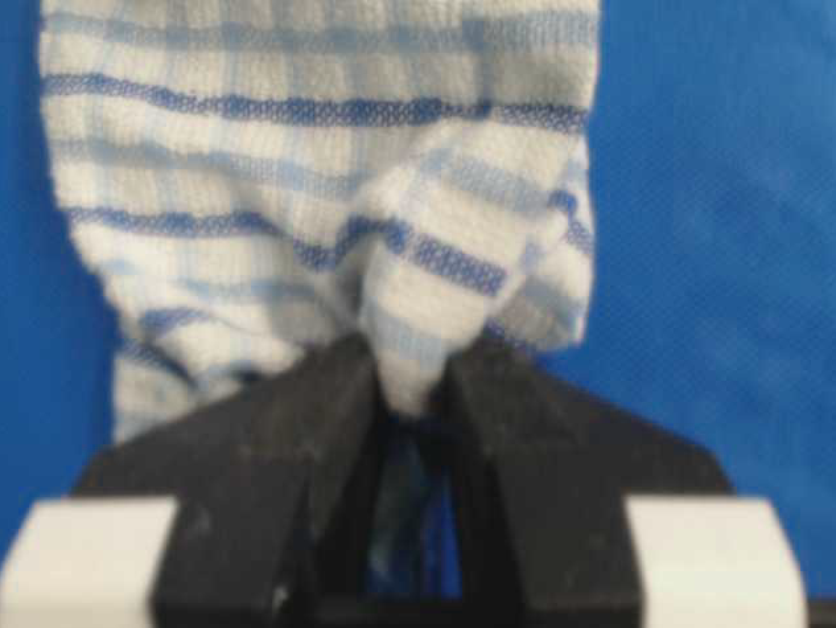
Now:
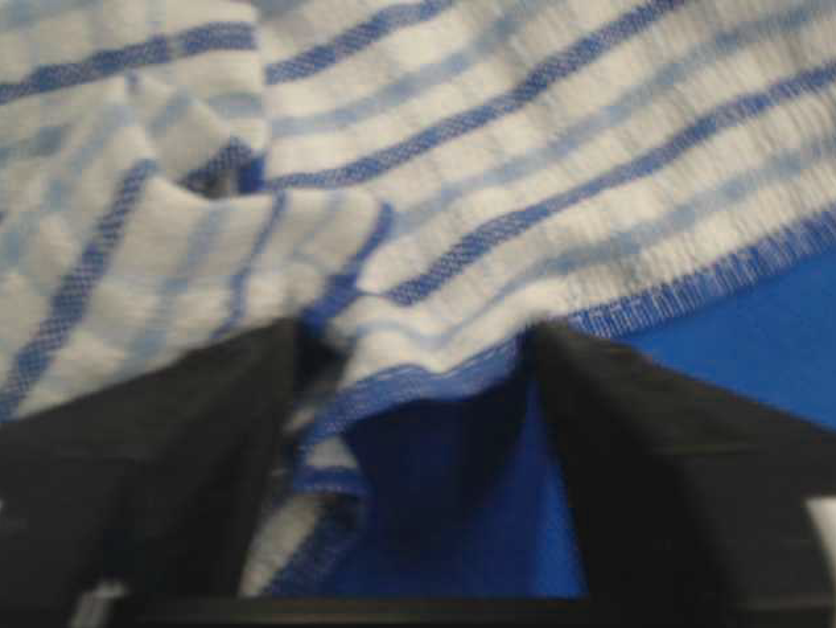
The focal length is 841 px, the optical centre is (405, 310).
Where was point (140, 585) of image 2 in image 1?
on the gripper
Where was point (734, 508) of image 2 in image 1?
on the gripper
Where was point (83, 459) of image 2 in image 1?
on the gripper
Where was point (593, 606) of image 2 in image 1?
on the gripper
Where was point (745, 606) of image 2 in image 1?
on the gripper
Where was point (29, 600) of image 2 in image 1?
on the gripper
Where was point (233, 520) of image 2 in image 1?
on the gripper
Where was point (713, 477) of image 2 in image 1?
on the gripper
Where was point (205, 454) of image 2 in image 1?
on the gripper
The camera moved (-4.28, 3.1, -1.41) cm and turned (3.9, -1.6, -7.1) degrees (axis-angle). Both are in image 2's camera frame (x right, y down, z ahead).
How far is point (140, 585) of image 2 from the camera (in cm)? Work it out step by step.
Match in image 1: it moves with the camera, so can't triangulate
Estimated depth ≈ 9.4 cm
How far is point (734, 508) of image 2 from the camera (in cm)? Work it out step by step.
Match in image 1: it moves with the camera, so can't triangulate
Estimated depth ≈ 8.8 cm
